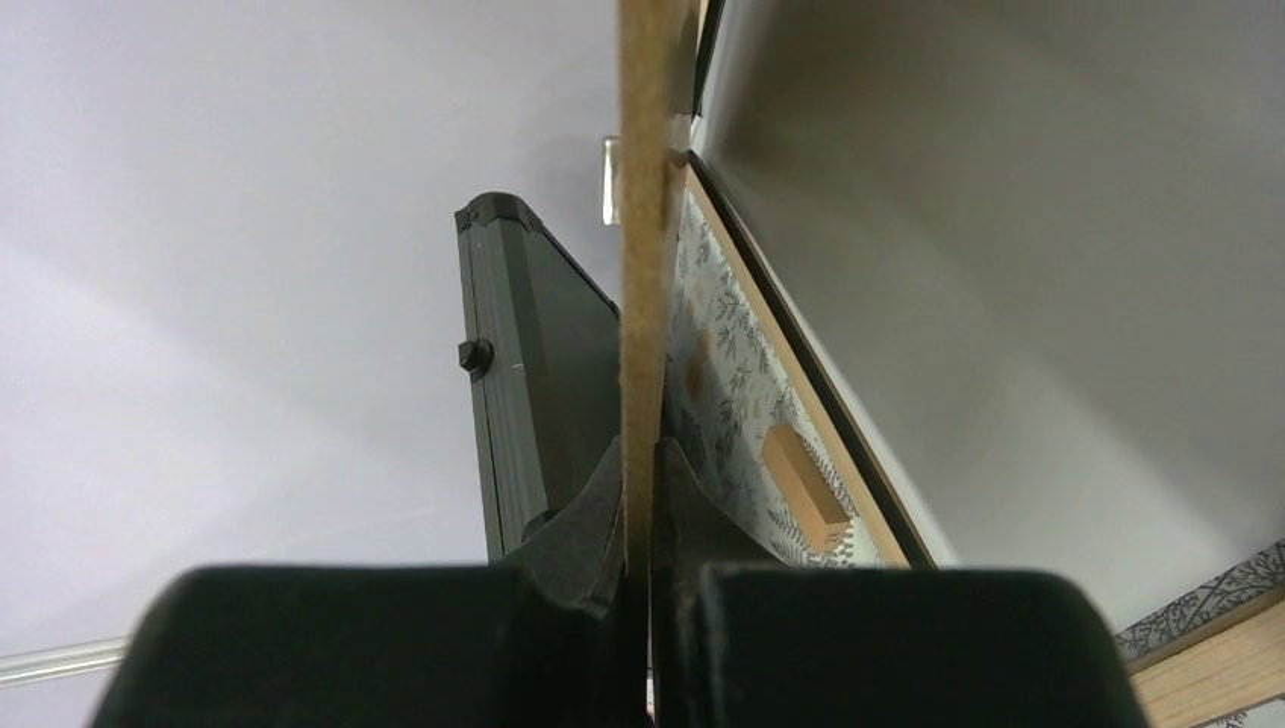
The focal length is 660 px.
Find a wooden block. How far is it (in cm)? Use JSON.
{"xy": [800, 481], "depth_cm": 36.4}
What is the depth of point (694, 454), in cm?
56.1
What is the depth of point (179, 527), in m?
0.782
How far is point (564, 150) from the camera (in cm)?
57.4
